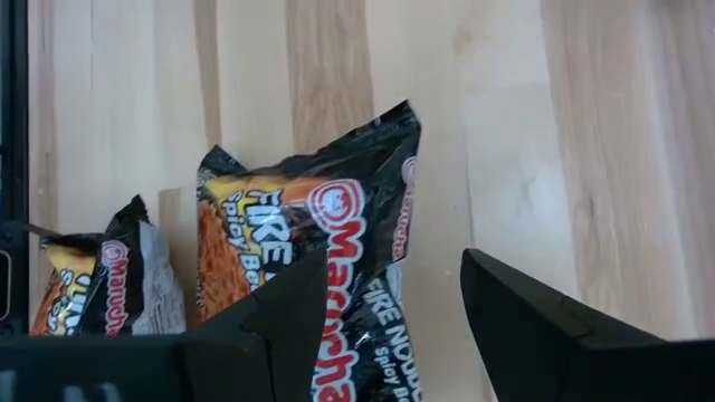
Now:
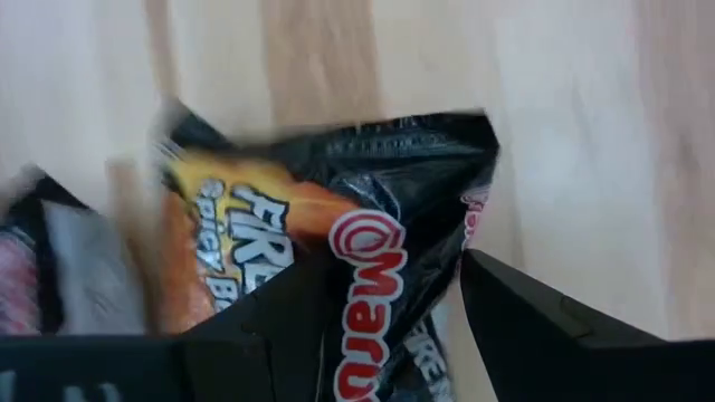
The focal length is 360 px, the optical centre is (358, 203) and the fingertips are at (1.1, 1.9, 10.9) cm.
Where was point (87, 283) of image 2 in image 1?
[155, 279]
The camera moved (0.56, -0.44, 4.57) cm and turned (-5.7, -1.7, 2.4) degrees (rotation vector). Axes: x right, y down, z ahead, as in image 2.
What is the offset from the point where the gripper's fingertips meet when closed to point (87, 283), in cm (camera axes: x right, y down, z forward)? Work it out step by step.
In image 1: (155, 279)
Lens distortion: small
Corrected for the turn = (155, 279) rotated by (5.7, 1.7, -2.4) degrees = (175, 249)
Shift in x = 175 - 87 = 88 px
Pixels from centre = 175 - 358 = -183 px
Depth = (focal length * move right - pixels from centre * move ahead) / shift = (360 * 0.56 - (-183) * 4.57) / 88 = (201.6 - (-836.31)) / 88 = 1037.91 / 88 = 11.8 cm
Right of the camera = (x - centre x) * depth / focal length = (87 - 358) * 11.8 / 360 = -8.9 cm
Down from the camera = (y - centre y) * depth / focal length = (283 - 203) * 11.8 / 360 = 2.6 cm
Offset = (right, down, depth) - fingertips = (-8.9, 2.6, 11.8) - (1.1, 1.9, 10.9) = (-10.0, 0.7, 0.9) cm
Is that point where the fingertips would close? no
